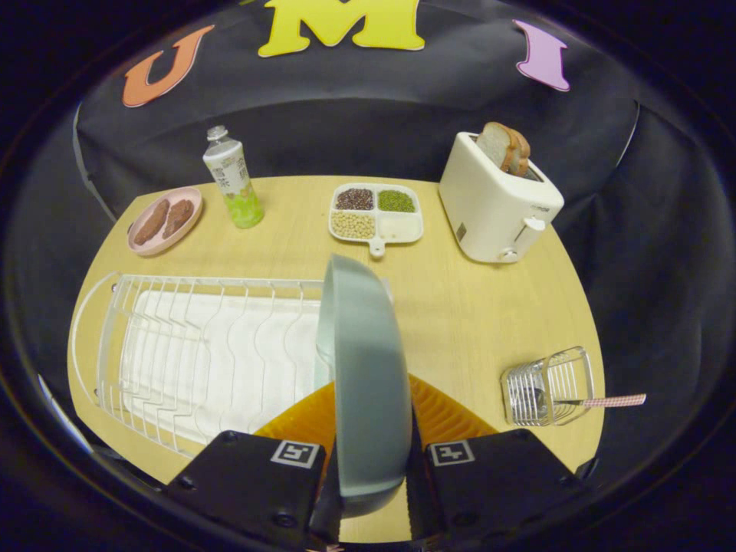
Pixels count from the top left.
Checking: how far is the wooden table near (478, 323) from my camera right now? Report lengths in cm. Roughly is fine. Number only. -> 32
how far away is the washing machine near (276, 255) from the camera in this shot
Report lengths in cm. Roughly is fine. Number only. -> No washing machine in this image
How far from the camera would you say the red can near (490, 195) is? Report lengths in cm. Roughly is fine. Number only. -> Not in the image
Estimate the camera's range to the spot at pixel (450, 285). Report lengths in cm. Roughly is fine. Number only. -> 36
